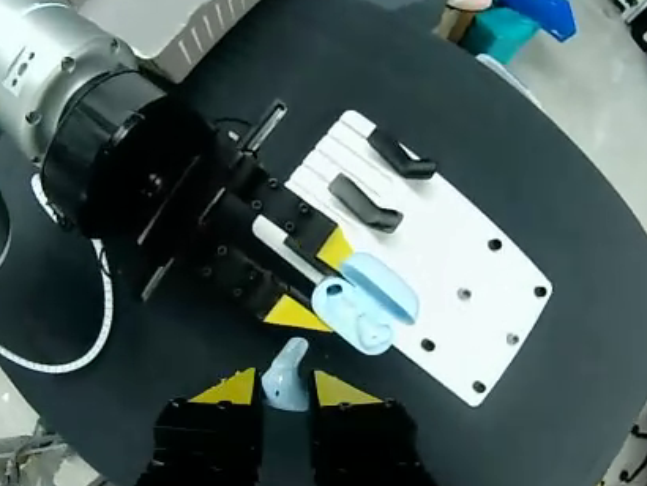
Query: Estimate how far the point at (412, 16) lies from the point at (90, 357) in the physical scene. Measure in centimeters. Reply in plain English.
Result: About 76.1 cm, straight-line.
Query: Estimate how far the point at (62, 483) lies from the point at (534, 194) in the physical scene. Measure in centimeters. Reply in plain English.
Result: About 209.7 cm, straight-line.
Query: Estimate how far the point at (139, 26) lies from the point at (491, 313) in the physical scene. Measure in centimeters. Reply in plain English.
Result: About 56.1 cm, straight-line.
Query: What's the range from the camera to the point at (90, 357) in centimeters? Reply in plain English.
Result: Somewhere near 28.0 cm.
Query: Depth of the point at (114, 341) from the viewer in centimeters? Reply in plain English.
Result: Depth: 29.6 cm.
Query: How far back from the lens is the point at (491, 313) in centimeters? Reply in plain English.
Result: Around 30.5 cm.
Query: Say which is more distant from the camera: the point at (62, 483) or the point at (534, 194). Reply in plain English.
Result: I'd go with the point at (62, 483).
